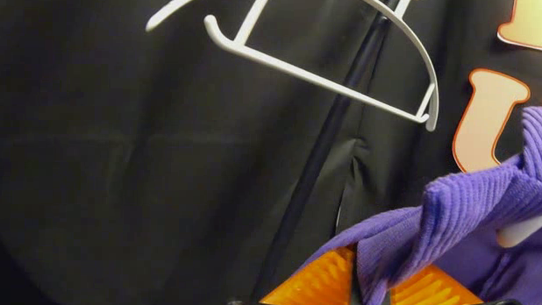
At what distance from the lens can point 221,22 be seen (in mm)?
393

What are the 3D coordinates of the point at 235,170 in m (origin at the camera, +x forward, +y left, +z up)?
(0.572, 0.074, -0.042)

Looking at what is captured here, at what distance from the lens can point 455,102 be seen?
575 millimetres

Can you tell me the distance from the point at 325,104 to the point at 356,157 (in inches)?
8.56

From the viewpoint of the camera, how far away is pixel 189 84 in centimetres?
41.5

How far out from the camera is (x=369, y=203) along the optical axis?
804 mm

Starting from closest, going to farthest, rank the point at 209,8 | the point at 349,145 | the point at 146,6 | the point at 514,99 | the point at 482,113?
the point at 146,6 → the point at 209,8 → the point at 514,99 → the point at 482,113 → the point at 349,145

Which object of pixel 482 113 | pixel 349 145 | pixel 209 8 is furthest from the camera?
pixel 349 145

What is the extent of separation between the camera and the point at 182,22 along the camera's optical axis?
349 millimetres

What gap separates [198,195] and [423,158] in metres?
0.56

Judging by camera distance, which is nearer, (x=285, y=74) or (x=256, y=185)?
(x=285, y=74)

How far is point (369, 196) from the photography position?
0.80 metres

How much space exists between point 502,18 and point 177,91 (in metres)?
0.76

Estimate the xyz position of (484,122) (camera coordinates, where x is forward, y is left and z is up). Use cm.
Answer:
(50.7, -48.7, 6.4)

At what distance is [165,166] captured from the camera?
0.45m

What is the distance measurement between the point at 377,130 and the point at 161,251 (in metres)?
0.67

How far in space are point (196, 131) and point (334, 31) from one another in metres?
0.41

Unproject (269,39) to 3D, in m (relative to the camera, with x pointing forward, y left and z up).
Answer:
(0.476, 0.013, 0.229)

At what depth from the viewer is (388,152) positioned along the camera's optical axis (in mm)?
755

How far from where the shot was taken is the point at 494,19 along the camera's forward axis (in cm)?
46.3

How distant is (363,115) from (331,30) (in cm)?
31.8

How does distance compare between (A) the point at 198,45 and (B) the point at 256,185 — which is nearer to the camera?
(A) the point at 198,45
